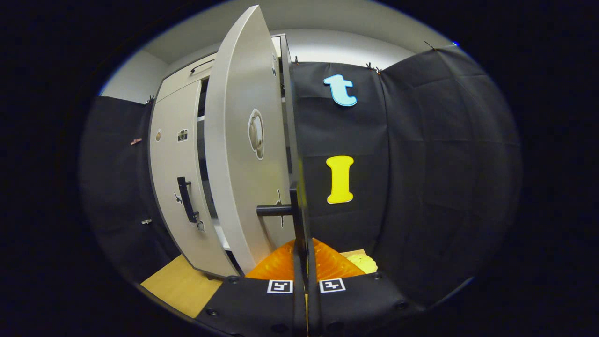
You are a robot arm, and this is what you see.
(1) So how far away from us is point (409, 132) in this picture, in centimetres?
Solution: It's roughly 66.0 centimetres from the lens.
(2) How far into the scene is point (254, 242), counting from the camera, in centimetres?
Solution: Looks like 9.4 centimetres.
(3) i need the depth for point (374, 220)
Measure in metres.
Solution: 0.811 metres from the camera.
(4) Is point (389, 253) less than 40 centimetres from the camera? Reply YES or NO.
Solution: NO
